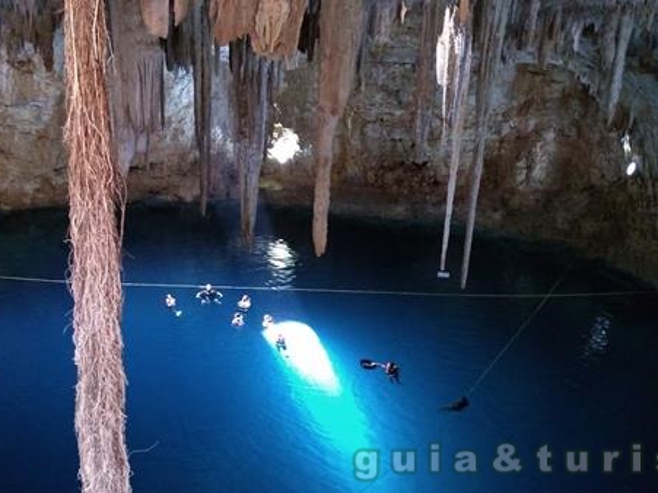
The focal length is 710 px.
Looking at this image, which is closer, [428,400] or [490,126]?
[428,400]

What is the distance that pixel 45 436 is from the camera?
319 inches

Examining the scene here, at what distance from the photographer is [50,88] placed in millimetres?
13909

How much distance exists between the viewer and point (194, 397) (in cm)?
931

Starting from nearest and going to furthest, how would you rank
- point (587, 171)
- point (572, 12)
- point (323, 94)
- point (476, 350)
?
point (323, 94) → point (572, 12) → point (476, 350) → point (587, 171)

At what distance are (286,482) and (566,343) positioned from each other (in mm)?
5489

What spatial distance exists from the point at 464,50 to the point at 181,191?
1138 cm

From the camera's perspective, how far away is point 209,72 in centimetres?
642

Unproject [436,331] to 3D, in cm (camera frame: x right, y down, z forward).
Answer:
(173, 137, 1155)

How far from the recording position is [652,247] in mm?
12317

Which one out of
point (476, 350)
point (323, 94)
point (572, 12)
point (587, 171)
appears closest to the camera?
point (323, 94)

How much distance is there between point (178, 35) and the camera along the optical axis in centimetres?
650

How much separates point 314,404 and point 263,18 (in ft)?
19.9

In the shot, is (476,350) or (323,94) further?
(476,350)

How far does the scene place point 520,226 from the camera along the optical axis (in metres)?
15.1

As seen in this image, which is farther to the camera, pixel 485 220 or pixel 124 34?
pixel 485 220

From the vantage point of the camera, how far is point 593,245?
1402 centimetres

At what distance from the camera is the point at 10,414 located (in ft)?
27.9

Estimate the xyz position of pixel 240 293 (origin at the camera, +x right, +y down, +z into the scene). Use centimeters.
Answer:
(-158, 84, 1252)

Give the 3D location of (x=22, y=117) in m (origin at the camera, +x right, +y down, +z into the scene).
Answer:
(-6.18, -2.61, 14.04)

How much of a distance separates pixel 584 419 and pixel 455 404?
1593mm

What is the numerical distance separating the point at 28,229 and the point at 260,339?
20.9ft

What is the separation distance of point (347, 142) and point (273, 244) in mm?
2812
